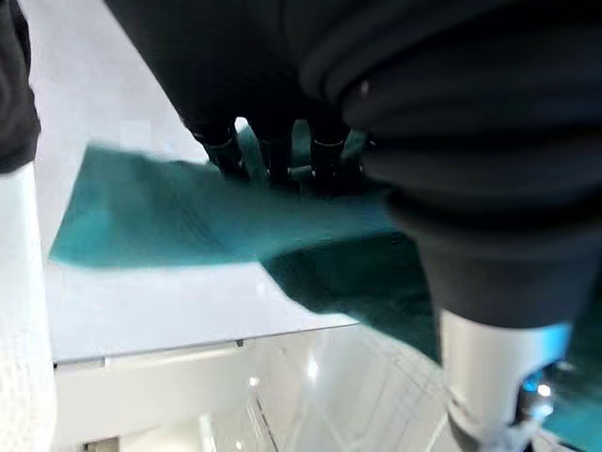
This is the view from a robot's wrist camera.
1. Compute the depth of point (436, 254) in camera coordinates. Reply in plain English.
The camera is separated from point (436, 254) by 8.5 centimetres.
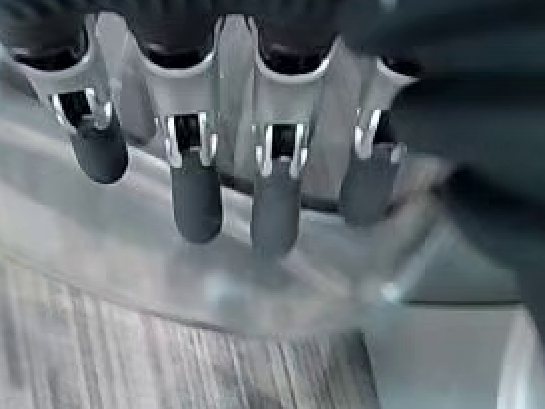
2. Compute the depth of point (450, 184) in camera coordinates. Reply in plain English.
The camera is separated from point (450, 184) by 8.7 centimetres.
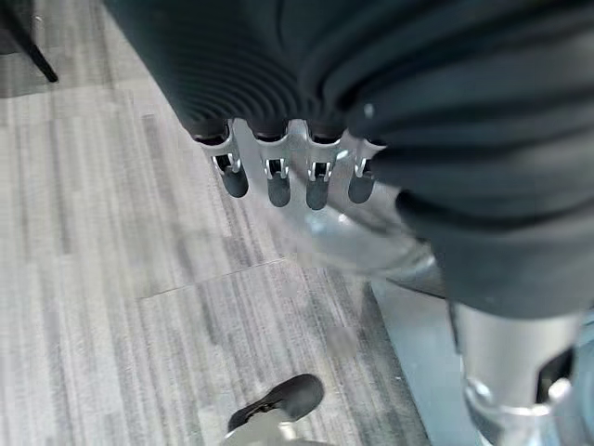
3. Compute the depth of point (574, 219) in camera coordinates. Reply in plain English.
The camera is separated from point (574, 219) by 6.3 centimetres.
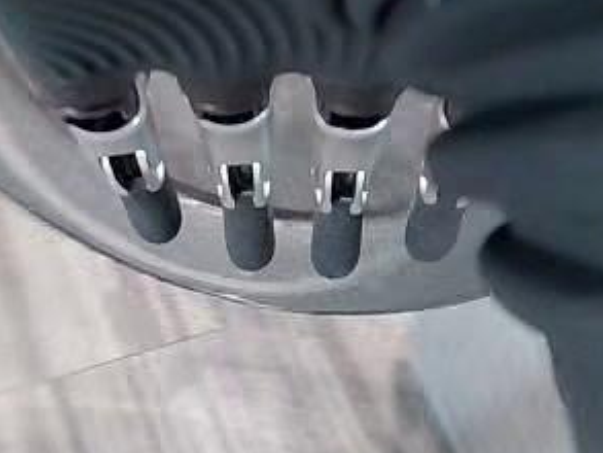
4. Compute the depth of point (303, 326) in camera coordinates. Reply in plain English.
The camera is separated from point (303, 326) by 67.0 centimetres.
